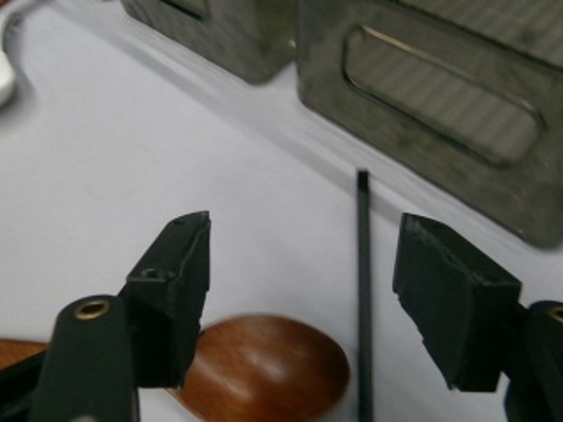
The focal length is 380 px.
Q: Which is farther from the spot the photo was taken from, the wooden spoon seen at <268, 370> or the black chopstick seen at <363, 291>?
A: The black chopstick
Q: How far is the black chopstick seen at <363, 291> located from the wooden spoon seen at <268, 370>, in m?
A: Approximately 0.052 m
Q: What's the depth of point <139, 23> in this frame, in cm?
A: Approximately 28.1 cm
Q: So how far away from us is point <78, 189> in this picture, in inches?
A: Approximately 8.0 in
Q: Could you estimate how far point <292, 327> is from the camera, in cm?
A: Approximately 14.5 cm
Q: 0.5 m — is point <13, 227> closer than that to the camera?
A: Yes
